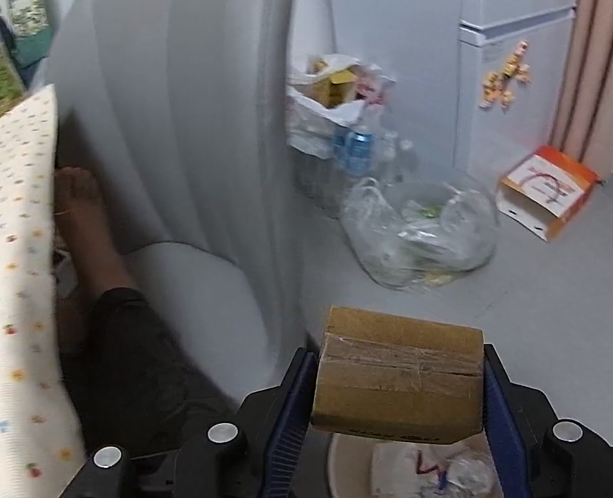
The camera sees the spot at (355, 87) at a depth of 41 inches.
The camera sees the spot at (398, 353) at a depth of 4 inches.
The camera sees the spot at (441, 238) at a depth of 34 inches.
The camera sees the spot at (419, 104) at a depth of 38 inches.
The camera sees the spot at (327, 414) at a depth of 4 inches.
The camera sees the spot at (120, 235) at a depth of 25 inches.
